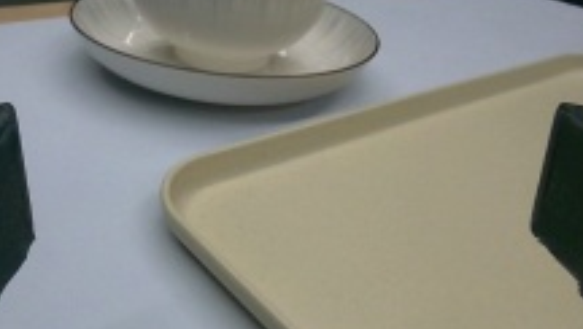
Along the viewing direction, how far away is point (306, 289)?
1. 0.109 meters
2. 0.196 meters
2.
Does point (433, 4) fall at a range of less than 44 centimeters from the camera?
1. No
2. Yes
1.
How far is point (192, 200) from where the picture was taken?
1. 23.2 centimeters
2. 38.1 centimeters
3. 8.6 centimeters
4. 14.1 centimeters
1.
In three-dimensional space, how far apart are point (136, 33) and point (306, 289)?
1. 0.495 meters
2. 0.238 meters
2.
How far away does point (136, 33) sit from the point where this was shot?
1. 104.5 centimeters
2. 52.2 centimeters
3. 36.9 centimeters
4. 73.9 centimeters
3.
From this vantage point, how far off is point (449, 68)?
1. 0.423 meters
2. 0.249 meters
1.
